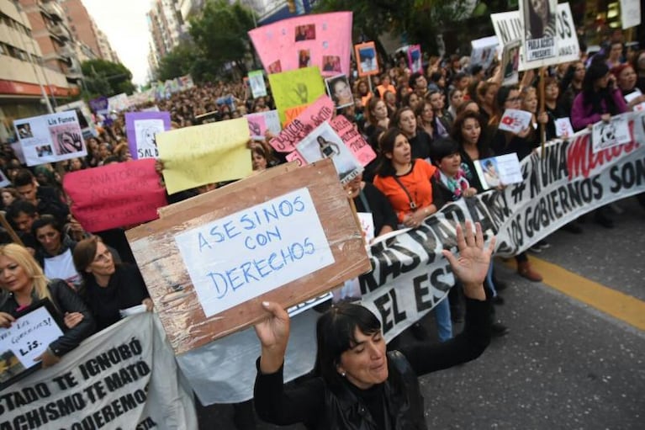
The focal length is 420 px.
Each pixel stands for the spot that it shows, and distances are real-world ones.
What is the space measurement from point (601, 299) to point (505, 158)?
1.39 metres

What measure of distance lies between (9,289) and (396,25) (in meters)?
22.0

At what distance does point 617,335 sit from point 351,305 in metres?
2.59

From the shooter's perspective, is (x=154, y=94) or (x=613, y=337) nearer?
(x=613, y=337)

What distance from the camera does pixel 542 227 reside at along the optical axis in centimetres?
412

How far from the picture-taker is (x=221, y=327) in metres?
1.46

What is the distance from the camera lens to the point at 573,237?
14.9 feet

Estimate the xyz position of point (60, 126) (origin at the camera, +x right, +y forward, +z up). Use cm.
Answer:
(-360, 577, 121)

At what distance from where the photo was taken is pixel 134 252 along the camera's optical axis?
140cm

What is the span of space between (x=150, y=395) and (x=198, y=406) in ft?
2.40

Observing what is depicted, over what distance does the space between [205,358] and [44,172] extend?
26.4 feet

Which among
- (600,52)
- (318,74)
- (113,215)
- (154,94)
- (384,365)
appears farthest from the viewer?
(154,94)

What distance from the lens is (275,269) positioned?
4.90 feet

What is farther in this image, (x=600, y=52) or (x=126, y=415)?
(x=600, y=52)

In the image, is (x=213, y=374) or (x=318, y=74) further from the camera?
(x=318, y=74)

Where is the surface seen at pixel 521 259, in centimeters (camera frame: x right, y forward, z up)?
(190, 400, -42)

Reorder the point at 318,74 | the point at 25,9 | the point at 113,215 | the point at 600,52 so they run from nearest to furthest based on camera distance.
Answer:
the point at 113,215 < the point at 318,74 < the point at 600,52 < the point at 25,9

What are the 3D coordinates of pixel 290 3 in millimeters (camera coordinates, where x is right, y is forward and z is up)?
(-2876, 37875, 18998)

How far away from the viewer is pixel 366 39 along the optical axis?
24125 millimetres

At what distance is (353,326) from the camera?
58.2 inches

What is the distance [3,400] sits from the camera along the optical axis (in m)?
2.36

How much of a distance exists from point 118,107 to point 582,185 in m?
27.9

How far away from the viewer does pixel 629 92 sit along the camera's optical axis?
5.21 meters
